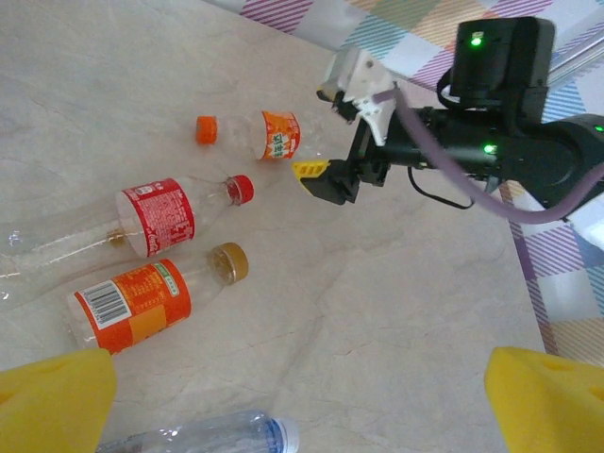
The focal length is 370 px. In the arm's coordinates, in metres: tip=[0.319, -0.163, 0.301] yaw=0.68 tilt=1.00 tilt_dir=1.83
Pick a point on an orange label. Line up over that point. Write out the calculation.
Orange label: at (133, 306)
Spot straight below the gripper: (120, 386)
Offset right in the image ≈ -0.009 m, after correcting for the viewing angle (in raw pixels, the point is right of the landing spot)
Offset up in the image ≈ 0.055 m
Image right, in the arm's axes = (cos(yaw), sin(yaw)) = (cos(0.68), sin(0.68)) = (0.778, 0.629)
Image up, in the arm's axes = (-sin(yaw), cos(yaw)) = (-0.629, 0.778)
Move = offset right · image right + offset up · image up = -0.009 · (0.778, 0.629) + 0.055 · (-0.629, 0.778) = (-0.042, 0.037) m
Goal = tip + move = (0.319, -0.163) + (-0.042, 0.037) = (0.277, -0.126) m
Distance to move = √((-0.042)² + 0.037²) = 0.056 m
Lined up to begin with (within 0.02 m)? 0.056 ≥ 0.02, so no
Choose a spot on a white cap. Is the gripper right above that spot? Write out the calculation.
White cap: at (288, 427)
Spot straight below the gripper: (120, 386)
Offset right in the image ≈ 0.144 m
Offset up in the image ≈ -0.034 m
Image right, in the arm's axes = (cos(yaw), sin(yaw)) = (cos(0.68), sin(0.68)) = (0.778, 0.629)
Image up, in the arm's axes = (-sin(yaw), cos(yaw)) = (-0.629, 0.778)
Move = offset right · image right + offset up · image up = 0.144 · (0.778, 0.629) + (-0.034) · (-0.629, 0.778) = (0.133, 0.064) m
Goal = tip + move = (0.319, -0.163) + (0.133, 0.064) = (0.452, -0.099) m
Distance to move = √(0.133² + 0.064²) = 0.148 m
Lined up (within 0.02 m)? 0.148 ≥ 0.02, so no
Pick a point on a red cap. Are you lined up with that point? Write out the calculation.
Red cap: at (240, 184)
Spot straight below the gripper: (120, 386)
Offset right in the image ≈ 0.074 m
Offset up in the image ≈ 0.191 m
Image right, in the arm's axes = (cos(yaw), sin(yaw)) = (cos(0.68), sin(0.68)) = (0.778, 0.629)
Image up, in the arm's axes = (-sin(yaw), cos(yaw)) = (-0.629, 0.778)
Move = offset right · image right + offset up · image up = 0.074 · (0.778, 0.629) + 0.191 · (-0.629, 0.778) = (-0.063, 0.195) m
Goal = tip + move = (0.319, -0.163) + (-0.063, 0.195) = (0.256, 0.032) m
Distance to move = √((-0.063)² + 0.195²) = 0.205 m
Lined up (within 0.02 m)? 0.205 ≥ 0.02, so no
